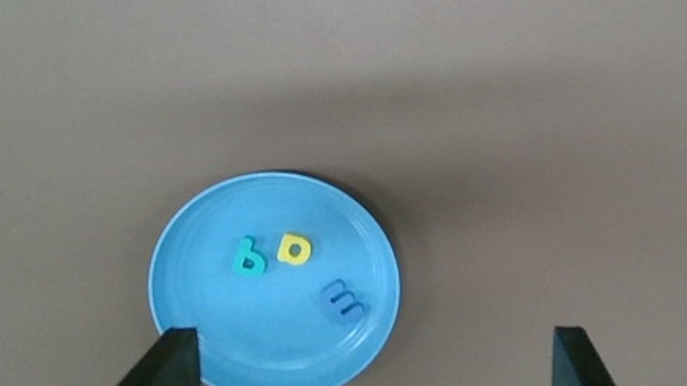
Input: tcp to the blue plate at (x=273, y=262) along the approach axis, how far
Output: About 33.1 cm
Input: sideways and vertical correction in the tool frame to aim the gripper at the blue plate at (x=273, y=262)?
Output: Left 10.8 cm and down 9.2 cm
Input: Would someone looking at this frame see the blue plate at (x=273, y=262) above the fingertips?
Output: Yes
